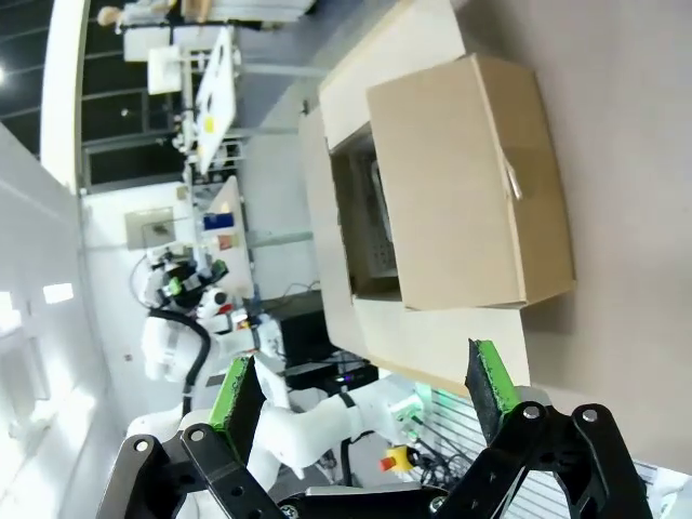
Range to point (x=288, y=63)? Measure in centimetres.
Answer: 316.5 cm
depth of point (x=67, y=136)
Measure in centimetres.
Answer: 370.5 cm
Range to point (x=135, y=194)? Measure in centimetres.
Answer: 445.3 cm
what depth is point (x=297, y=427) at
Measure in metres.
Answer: 0.773 m
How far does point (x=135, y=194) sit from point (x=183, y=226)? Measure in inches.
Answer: 30.4 in
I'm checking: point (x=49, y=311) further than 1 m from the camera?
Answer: Yes
